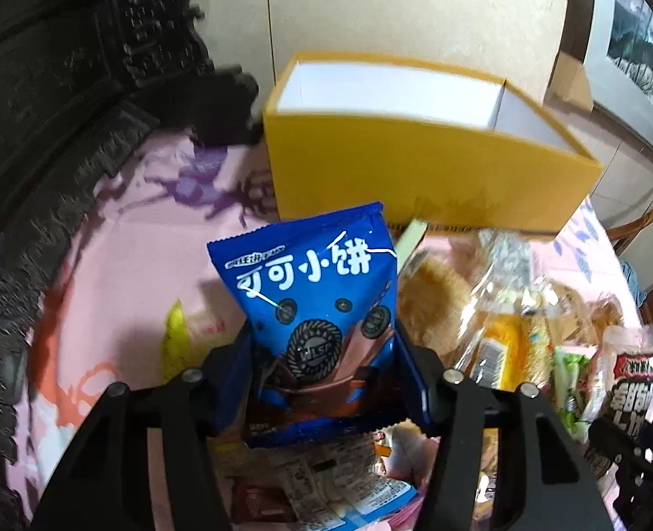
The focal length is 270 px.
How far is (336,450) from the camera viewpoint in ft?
0.40

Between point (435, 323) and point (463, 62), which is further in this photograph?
point (463, 62)

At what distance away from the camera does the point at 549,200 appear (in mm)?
197

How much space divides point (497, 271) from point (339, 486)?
178 mm

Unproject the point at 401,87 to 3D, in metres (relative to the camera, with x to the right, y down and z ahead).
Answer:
(0.108, -0.250, 0.318)

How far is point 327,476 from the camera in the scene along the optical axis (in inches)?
4.44

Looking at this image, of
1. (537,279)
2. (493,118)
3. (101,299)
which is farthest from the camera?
(493,118)

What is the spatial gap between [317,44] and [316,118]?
25.9 centimetres

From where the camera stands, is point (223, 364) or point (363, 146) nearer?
point (223, 364)

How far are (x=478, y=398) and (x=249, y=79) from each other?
0.39m

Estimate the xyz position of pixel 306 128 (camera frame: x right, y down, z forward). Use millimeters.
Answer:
(-13, -89, 163)

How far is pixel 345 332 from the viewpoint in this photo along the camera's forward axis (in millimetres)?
99

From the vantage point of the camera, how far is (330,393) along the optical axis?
0.09 meters

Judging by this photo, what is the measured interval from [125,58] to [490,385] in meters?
0.52

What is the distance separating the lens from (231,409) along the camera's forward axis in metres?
0.07

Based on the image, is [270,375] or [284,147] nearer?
[270,375]

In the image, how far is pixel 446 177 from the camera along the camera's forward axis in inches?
7.44

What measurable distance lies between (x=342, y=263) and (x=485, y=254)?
14.3 centimetres

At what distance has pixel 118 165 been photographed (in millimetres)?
238

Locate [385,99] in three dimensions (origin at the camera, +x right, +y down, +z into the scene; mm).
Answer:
(86, -238, 337)

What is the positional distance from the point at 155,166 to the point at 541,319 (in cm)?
47.8

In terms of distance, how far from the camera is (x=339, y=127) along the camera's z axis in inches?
6.32

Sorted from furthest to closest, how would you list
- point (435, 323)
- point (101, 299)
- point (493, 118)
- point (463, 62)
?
point (493, 118) > point (463, 62) > point (101, 299) > point (435, 323)
